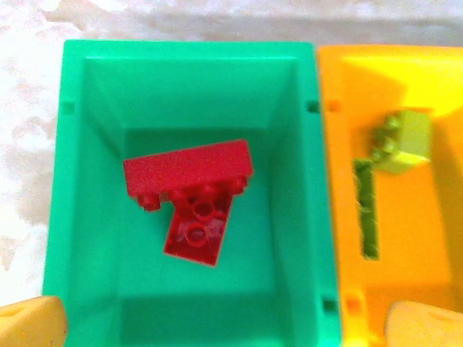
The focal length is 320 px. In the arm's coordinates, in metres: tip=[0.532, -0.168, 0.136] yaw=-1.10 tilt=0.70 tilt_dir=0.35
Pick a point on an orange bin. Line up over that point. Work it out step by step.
Orange bin: at (456, 245)
Going straight down, the gripper lands at: (205, 295)
Offset right in the picture ≈ 0.165 m
Offset up in the picture ≈ 0.033 m
Picture right, in the arm's axes = (cos(yaw), sin(yaw)) = (cos(-1.10), sin(-1.10)) = (0.454, -0.891)
Picture up, in the arm's axes = (-sin(yaw), cos(yaw)) = (0.891, 0.454)
Move = offset right × picture right + offset up × picture up = 0.165 × (0.454, -0.891) + 0.033 × (0.891, 0.454) = (0.104, -0.132) m
Goal = tip + move = (0.532, -0.168) + (0.104, -0.132) = (0.636, -0.300) m
Length of the move = √(0.104² + (-0.132)²) = 0.168 m
Lined up before moving (within 0.02 m)? 0.168 ≥ 0.02, so no
